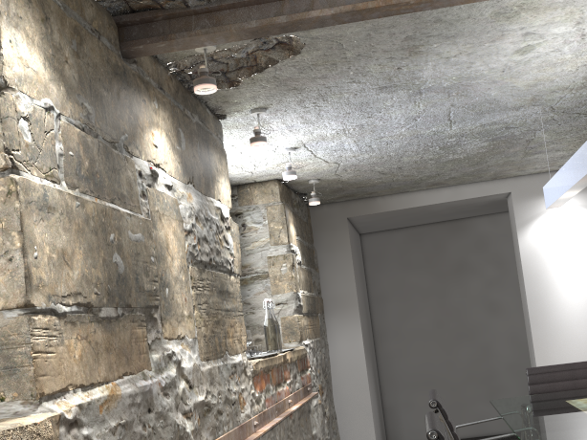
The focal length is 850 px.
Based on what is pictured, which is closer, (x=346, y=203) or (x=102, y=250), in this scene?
(x=102, y=250)

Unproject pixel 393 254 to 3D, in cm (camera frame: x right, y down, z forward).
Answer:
(94, 33, 797)

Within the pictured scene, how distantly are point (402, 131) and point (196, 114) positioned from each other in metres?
1.49

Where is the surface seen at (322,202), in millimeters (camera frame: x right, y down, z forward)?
(230, -137, 6647)

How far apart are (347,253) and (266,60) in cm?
365

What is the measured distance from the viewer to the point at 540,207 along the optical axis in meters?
6.48

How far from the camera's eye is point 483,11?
2838 millimetres

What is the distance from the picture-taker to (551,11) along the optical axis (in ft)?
9.58

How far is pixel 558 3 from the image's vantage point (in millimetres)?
2847

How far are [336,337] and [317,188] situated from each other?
130 centimetres

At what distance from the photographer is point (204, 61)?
3068 mm

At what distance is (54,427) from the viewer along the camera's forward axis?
5.45ft

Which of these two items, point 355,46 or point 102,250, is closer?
point 102,250

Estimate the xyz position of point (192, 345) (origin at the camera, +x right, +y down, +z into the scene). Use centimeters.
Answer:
(-34, 42, 282)

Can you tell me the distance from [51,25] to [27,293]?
687 mm

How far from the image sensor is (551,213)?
21.2 ft

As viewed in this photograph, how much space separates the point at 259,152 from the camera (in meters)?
4.58

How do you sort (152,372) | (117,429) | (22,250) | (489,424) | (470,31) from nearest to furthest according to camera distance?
(22,250) < (117,429) < (152,372) < (470,31) < (489,424)

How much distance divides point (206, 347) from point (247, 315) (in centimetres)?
238

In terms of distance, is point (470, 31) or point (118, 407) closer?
point (118, 407)

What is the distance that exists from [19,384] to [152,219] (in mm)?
966

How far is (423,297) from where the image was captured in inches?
310

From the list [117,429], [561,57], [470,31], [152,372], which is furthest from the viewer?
[561,57]
